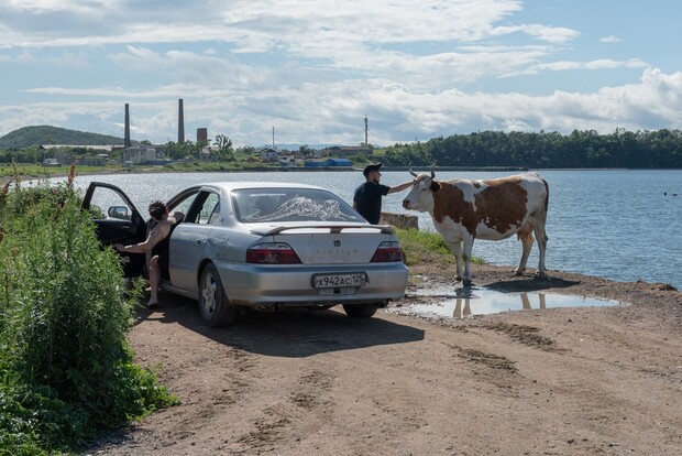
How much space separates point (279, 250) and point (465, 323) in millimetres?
2885

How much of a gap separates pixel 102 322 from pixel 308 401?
174cm

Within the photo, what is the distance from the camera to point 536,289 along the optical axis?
16.1 meters

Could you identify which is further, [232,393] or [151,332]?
[151,332]

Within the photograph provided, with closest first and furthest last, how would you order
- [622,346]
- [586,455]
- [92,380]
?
[586,455]
[92,380]
[622,346]

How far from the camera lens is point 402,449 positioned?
6.45 meters

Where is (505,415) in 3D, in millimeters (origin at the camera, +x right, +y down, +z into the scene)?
(1236, 1410, 7242)

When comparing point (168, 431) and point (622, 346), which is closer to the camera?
point (168, 431)

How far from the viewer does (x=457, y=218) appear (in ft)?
56.3

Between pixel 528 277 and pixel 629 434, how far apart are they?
1123cm

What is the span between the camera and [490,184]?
703 inches

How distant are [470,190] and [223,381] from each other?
32.5 ft

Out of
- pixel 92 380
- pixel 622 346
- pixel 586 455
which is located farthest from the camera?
pixel 622 346

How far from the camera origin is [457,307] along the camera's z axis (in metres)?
13.5

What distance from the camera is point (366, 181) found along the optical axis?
14.8 meters

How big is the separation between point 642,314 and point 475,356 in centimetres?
433

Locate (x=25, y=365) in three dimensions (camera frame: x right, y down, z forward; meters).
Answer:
(-2.42, 1.05, 7.39)

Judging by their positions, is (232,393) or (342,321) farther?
(342,321)

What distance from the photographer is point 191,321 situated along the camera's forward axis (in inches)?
447

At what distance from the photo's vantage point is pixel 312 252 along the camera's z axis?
404 inches

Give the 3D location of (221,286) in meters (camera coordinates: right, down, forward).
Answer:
(-1.31, 0.65, 10.58)

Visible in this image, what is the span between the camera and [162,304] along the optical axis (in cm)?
1269

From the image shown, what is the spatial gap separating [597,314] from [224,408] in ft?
21.5
